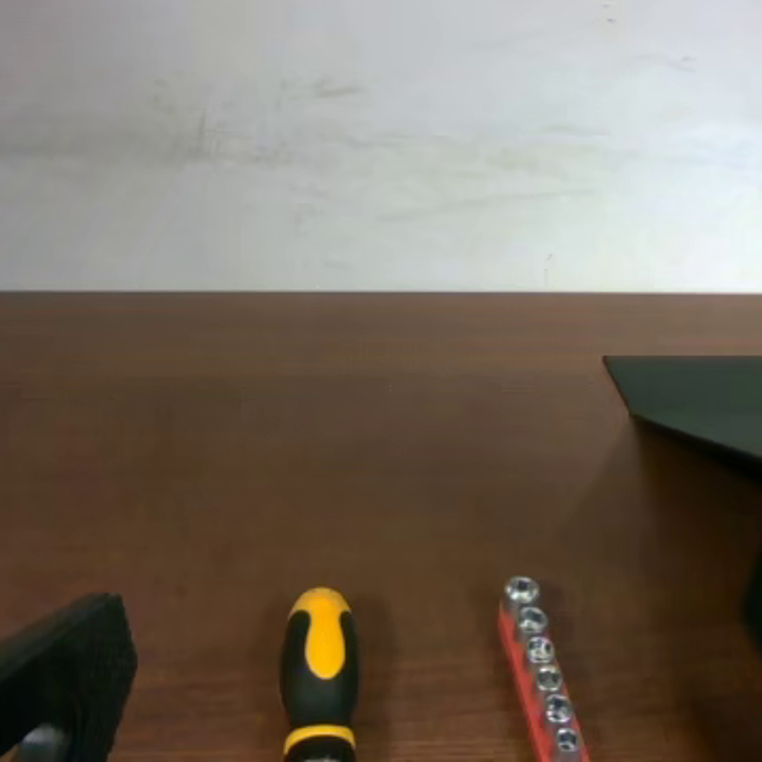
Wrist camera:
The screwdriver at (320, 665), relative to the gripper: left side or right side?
left
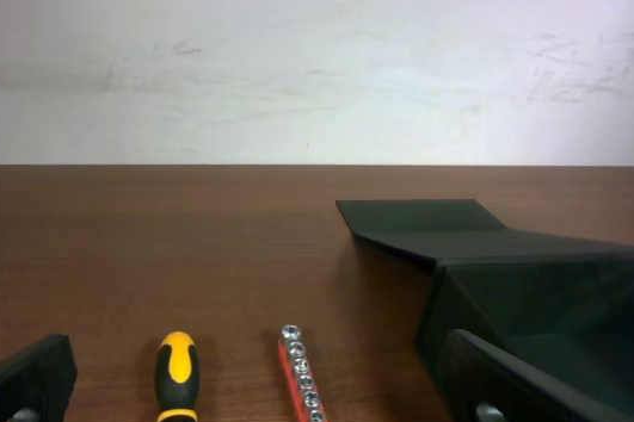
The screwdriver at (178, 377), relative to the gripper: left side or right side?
left
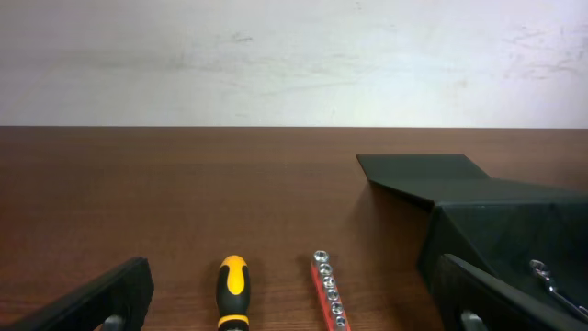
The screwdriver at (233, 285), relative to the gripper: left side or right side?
left
